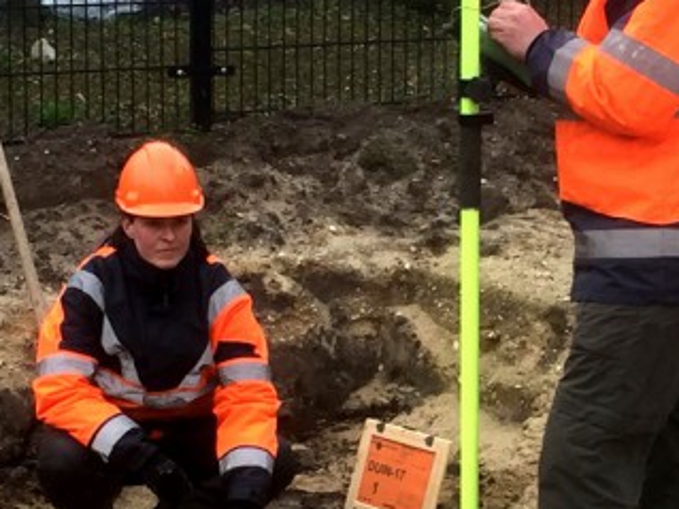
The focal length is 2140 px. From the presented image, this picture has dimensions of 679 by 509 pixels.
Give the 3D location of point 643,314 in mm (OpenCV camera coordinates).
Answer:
(725, 142, 5074)

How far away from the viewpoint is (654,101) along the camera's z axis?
15.9 feet

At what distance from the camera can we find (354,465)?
8.43m

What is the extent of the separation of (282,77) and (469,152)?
6.41 meters

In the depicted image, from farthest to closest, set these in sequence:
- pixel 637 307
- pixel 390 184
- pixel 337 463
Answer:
1. pixel 390 184
2. pixel 337 463
3. pixel 637 307

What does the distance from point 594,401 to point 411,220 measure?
190 inches

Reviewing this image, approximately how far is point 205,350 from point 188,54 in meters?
4.96

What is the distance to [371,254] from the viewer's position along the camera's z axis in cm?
957

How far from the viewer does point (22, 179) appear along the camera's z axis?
9739 mm

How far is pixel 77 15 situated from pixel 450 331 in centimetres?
336

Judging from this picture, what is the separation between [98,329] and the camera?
6.97 metres

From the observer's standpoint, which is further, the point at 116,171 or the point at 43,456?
the point at 116,171

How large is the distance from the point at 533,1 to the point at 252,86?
172cm

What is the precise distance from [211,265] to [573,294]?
2146 mm

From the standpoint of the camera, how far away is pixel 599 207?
507 centimetres

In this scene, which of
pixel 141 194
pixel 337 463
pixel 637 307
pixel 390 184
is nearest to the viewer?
pixel 637 307

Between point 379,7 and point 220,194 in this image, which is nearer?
point 220,194

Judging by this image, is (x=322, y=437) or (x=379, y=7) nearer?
(x=322, y=437)

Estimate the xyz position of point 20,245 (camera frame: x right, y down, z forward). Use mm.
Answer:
(-1259, -33, 8473)

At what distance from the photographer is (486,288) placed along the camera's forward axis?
916 centimetres

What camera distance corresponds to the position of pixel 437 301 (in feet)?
30.6

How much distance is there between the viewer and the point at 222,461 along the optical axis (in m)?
6.92

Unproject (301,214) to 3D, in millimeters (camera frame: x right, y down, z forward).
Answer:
(-177, -186, 9879)
